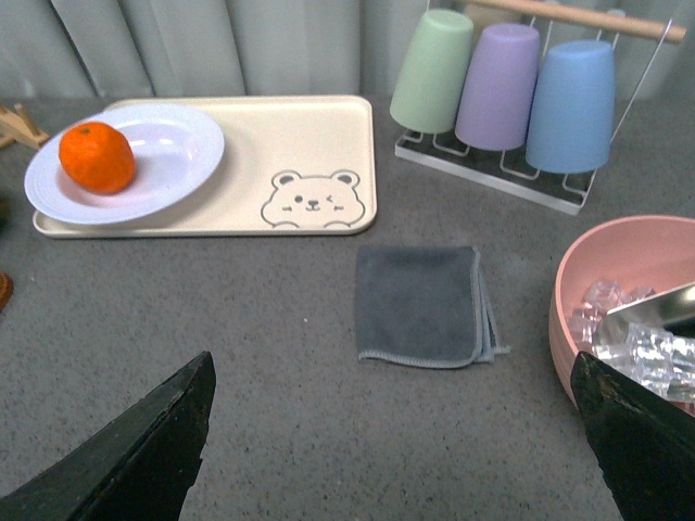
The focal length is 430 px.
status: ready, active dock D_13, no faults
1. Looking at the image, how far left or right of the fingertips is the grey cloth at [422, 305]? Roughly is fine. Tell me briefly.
About 62 millimetres right, I think.
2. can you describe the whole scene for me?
a folded grey cloth lies in the middle of a dark speckled surface, with two black gripper fingers coming in from the bottom. behind it there's a cream tray with a bear face and a pale plate holding an orange fruit, plus green, purple and blue cups upside down on a rack. a pink bowl with clear chunks and a metallic object is on the right, and a pale curtain hangs at the back.
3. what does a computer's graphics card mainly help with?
rendering images and video
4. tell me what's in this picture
a folded dark grey cloth sits in the middle of a counter, with an orange fruit on a plate, a cream tray, three pastel cups on a rack and a pink bowl around it.
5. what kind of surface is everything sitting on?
a dark grey speckled countertop
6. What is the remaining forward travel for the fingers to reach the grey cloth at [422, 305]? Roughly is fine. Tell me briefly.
About 260 millimetres along the axis.
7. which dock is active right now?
the active dock is D_13.
